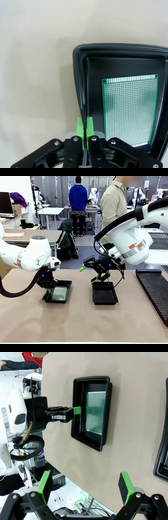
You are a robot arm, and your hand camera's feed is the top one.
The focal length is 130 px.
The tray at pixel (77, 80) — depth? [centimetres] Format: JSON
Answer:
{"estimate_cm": 11.6}
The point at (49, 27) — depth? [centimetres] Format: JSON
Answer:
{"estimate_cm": 14.1}
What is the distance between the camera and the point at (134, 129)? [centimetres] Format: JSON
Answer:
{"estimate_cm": 17.5}
